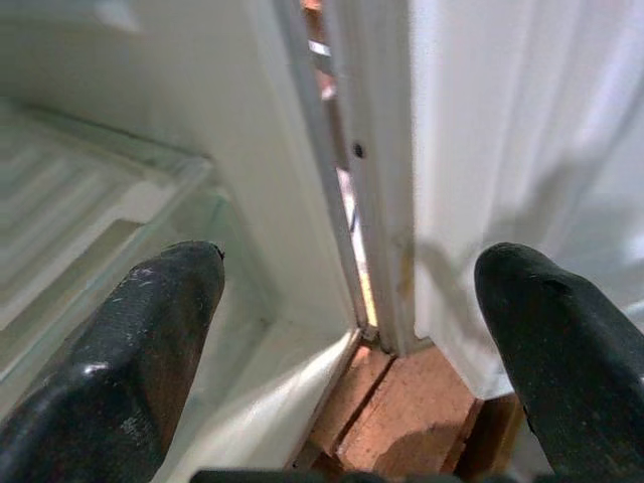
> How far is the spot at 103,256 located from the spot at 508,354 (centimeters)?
22.0 cm.
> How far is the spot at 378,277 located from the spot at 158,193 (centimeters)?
17.3 cm.
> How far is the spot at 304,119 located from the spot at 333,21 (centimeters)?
6.0 cm.
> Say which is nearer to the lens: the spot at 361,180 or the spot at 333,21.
The spot at 333,21.
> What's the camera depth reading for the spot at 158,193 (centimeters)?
25.1 cm.
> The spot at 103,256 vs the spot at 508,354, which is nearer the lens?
The spot at 508,354.
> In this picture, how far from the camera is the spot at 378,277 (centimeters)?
32.4 cm.
